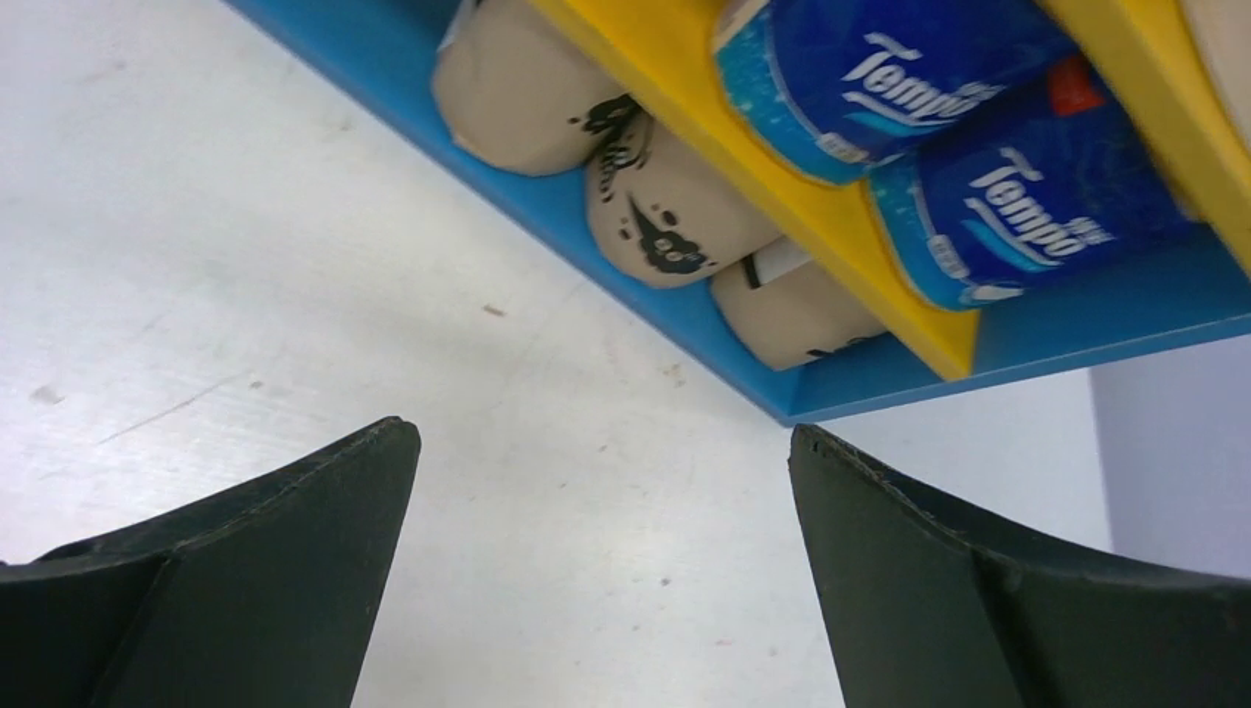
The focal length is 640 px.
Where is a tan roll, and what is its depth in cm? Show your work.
Location: (531, 103)
Edge pixels: (455, 37), (586, 158)
Span in the image = sqrt((586 - 455)^2 + (158 - 37)^2) = 178 px
Real span ≈ 8.9 cm
Distance from the camera = focal length * real span / span in the image = 640 * 8.9 / 178 = 32.0 cm
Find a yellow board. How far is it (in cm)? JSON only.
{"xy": [645, 37], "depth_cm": 26.6}
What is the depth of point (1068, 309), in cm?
30.7
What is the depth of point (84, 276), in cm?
26.2
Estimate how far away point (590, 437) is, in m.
0.370
